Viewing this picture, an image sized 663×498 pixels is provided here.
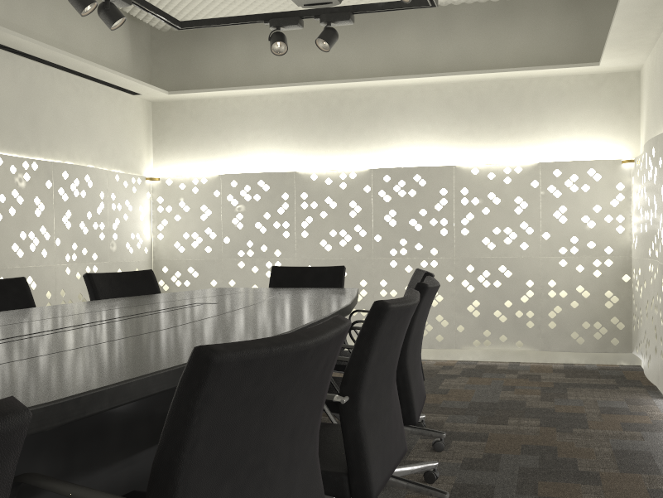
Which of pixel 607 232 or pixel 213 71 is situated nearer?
pixel 607 232

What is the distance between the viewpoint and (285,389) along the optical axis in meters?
1.08

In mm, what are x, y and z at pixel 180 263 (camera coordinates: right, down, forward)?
(-1171, 111, 5768)

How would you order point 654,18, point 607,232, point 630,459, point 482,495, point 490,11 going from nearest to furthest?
point 482,495
point 630,459
point 654,18
point 607,232
point 490,11

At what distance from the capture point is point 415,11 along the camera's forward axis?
538cm

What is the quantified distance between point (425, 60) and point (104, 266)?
2.73 m

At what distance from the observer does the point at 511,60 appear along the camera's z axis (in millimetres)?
5197

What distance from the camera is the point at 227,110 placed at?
5.82 metres

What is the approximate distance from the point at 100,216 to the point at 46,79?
97 cm

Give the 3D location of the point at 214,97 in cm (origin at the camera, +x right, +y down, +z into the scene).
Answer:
(-91, -118, 581)

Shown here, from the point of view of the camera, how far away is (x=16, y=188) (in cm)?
440

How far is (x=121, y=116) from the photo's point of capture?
558 cm

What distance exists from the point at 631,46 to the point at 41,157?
12.1ft

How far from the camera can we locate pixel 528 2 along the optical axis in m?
5.16

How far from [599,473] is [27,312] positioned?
2136 mm

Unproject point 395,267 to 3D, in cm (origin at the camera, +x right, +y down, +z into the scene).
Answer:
(46, 13, 533)

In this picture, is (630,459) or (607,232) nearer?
(630,459)

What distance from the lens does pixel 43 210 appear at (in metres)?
4.62

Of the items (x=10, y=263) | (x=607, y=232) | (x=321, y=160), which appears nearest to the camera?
(x=10, y=263)

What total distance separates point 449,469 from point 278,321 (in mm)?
1118

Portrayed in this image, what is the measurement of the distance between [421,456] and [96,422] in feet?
5.56

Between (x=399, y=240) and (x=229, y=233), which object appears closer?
(x=399, y=240)

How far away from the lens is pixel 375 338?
1589mm
